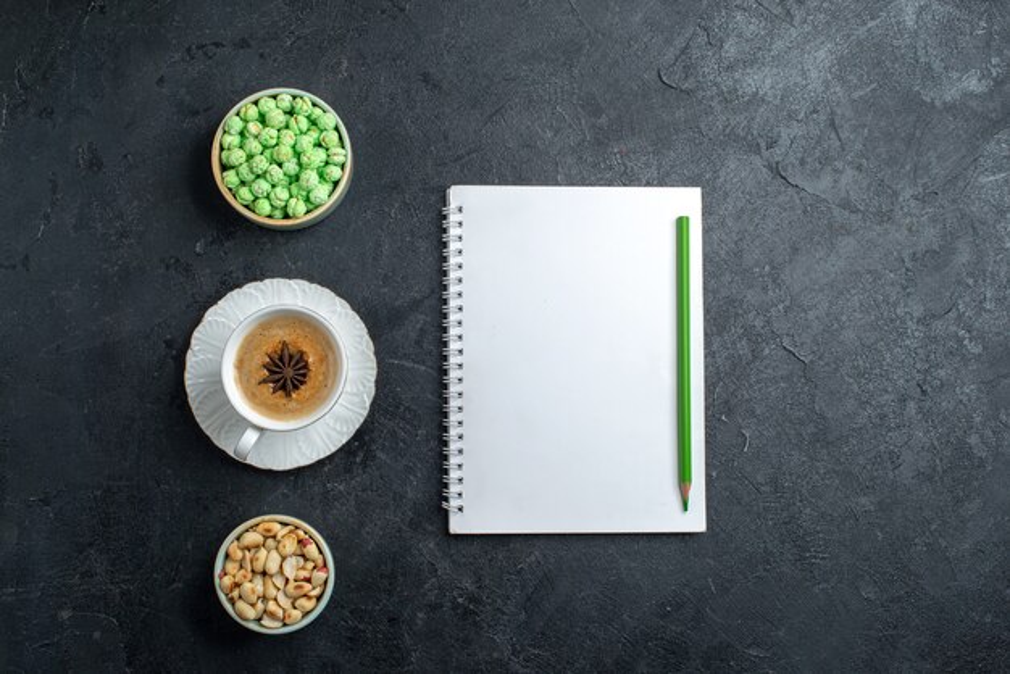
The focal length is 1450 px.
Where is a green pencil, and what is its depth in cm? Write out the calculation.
Pixel: (683, 358)
Endpoints: (683, 216), (686, 510)
Size in the image = √((686 - 683)² + (510 - 216)²) = 294 px
Real size ≈ 17.8 cm
Depth = focal length · real size / size in the image = 1450 · 17.8 / 294 = 87.8 cm
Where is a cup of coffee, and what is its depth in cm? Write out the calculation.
Pixel: (283, 371)
Endpoints: (237, 458), (313, 312)
Size in the image = √((313 - 237)² + (458 - 312)²) = 165 px
Real size ≈ 9.6 cm
Depth = focal length · real size / size in the image = 1450 · 9.6 / 165 = 84.4 cm
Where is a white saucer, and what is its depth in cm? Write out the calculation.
Pixel: (231, 420)
Endpoints: (191, 342), (367, 408)
Size in the image = √((367 - 191)² + (408 - 342)²) = 188 px
Real size ≈ 11.1 cm
Depth = focal length · real size / size in the image = 1450 · 11.1 / 188 = 85.6 cm
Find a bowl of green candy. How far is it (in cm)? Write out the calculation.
Pixel: (283, 158)
Endpoints: (233, 108), (331, 212)
Size in the image = √((331 - 233)² + (212 - 108)²) = 143 px
Real size ≈ 8.4 cm
Depth = focal length · real size / size in the image = 1450 · 8.4 / 143 = 85.2 cm
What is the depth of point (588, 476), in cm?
87.4
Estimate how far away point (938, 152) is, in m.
0.90
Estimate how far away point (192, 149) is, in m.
0.88
